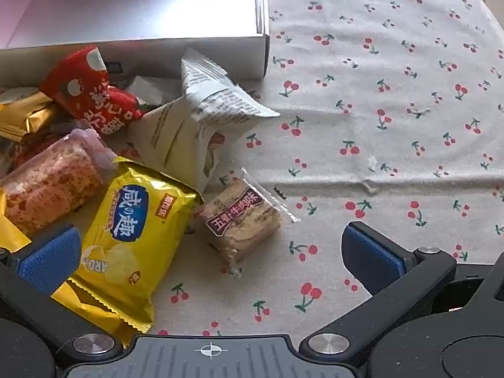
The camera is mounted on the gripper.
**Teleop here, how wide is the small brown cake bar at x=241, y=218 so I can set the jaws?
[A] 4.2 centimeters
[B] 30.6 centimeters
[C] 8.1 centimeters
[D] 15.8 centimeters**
A

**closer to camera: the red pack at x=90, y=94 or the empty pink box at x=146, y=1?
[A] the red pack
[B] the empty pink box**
A

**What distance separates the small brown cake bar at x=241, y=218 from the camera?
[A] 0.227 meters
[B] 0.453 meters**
A

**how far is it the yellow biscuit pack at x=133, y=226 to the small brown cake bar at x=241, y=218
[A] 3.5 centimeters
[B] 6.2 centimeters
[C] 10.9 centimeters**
B

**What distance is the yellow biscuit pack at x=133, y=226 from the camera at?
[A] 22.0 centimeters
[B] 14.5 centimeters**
A

